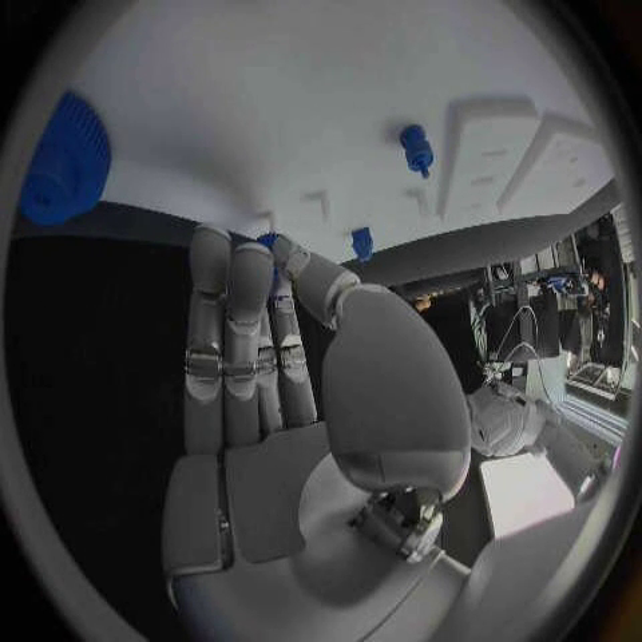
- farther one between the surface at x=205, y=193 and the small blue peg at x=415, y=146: the surface at x=205, y=193
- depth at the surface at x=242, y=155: 71 millimeters
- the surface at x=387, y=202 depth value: 127 millimeters
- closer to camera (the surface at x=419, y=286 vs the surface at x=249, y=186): the surface at x=249, y=186
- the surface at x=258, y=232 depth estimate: 145 millimeters
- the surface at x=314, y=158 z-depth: 82 millimeters
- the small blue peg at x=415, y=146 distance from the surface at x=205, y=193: 117 millimeters
